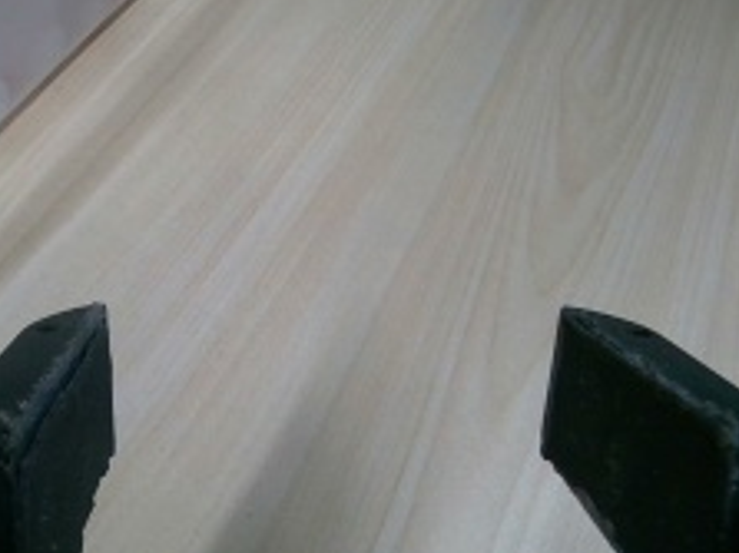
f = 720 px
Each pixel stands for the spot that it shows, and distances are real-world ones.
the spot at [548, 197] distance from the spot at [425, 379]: 3.1 inches
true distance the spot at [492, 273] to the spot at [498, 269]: 0.1 inches
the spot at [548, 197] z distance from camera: 9.0 inches
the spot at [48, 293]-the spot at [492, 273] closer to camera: the spot at [48, 293]
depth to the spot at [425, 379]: 7.1 inches
